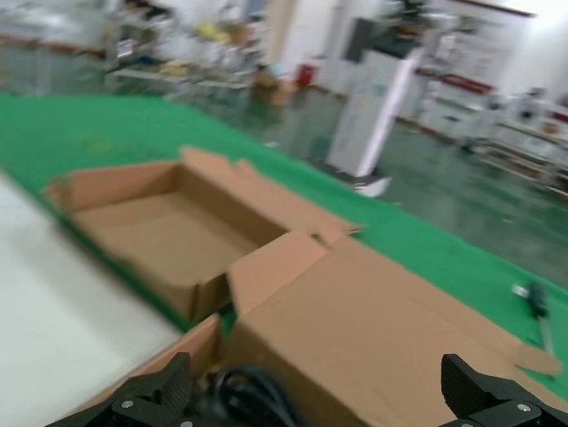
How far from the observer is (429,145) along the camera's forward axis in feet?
18.04

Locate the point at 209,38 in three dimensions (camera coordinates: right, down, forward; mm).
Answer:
(-999, -2336, 4766)

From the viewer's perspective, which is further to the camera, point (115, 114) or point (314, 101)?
point (314, 101)

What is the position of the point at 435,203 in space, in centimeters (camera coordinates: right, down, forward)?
(146.5, -9.2, 343.0)

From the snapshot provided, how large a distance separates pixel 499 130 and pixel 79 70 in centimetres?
598.7

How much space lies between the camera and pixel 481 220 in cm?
337.7

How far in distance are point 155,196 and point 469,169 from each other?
5299 mm

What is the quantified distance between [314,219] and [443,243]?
0.956ft

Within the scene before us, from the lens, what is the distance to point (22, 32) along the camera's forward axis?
2481 millimetres

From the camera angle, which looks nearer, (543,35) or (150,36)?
(150,36)

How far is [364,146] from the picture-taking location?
2573mm

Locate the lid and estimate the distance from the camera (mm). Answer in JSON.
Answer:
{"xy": [388, 329], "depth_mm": 363}

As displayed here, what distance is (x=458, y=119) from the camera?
18.713 ft

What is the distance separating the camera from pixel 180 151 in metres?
0.76

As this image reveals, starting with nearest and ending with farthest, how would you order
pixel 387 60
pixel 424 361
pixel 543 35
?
pixel 424 361 < pixel 387 60 < pixel 543 35

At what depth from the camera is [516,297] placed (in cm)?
59.8

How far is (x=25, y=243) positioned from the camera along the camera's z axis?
1.313ft

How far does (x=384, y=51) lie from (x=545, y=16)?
14.545 feet

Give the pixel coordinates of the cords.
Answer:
(251, 393)
